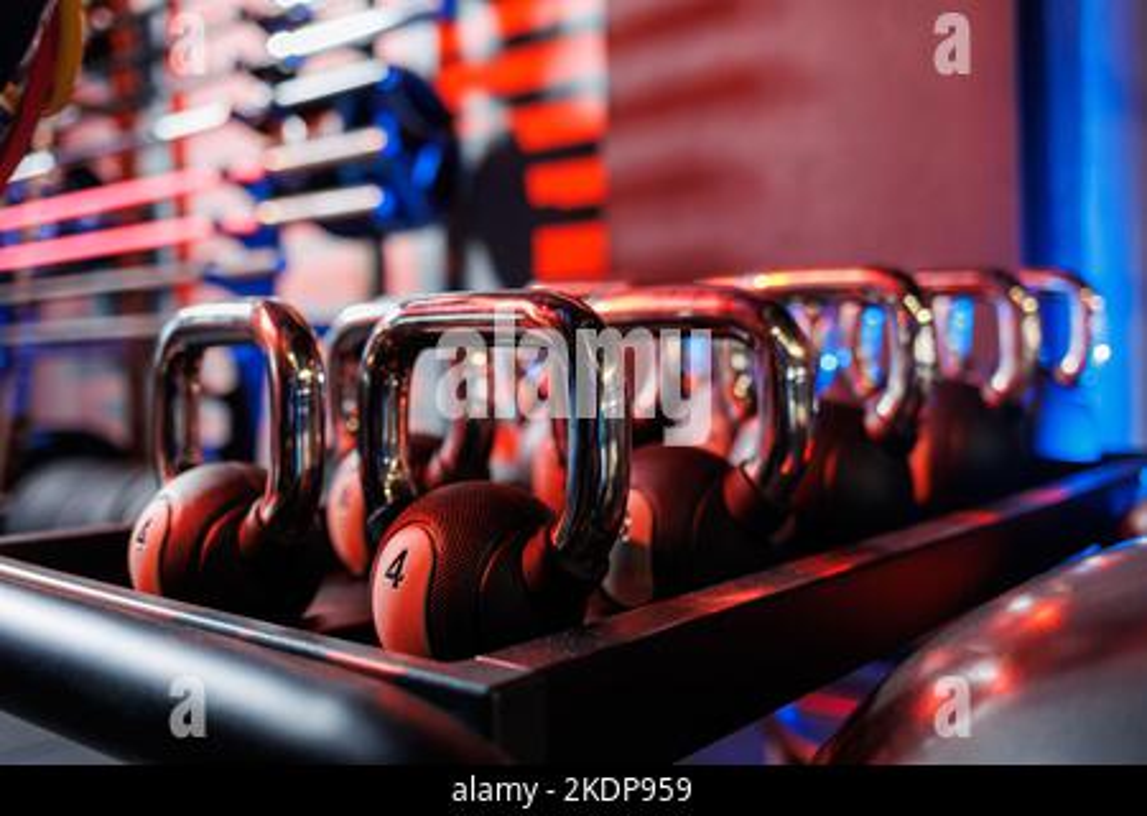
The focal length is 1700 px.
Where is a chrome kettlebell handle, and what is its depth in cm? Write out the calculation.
Position in the image: (284, 401)
Edge pixels: (194, 307), (312, 521)
Span in the image = √((312 − 194)² + (521 − 307)²) = 244 px
Real span ≈ 14.9 cm
Depth = focal length × real span ÷ span in the image = 1700 × 14.9 ÷ 244 = 103.8 cm
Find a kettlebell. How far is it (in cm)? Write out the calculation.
Position in the image: (490, 526)
Edge pixels: (465, 656), (518, 291)
Span in the image = √((518 − 465)² + (656 − 291)²) = 369 px
Real span ≈ 20.1 cm
Depth = focal length × real span ÷ span in the image = 1700 × 20.1 ÷ 369 = 92.6 cm
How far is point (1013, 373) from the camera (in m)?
1.412
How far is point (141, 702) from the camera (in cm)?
84.9
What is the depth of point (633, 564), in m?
1.050
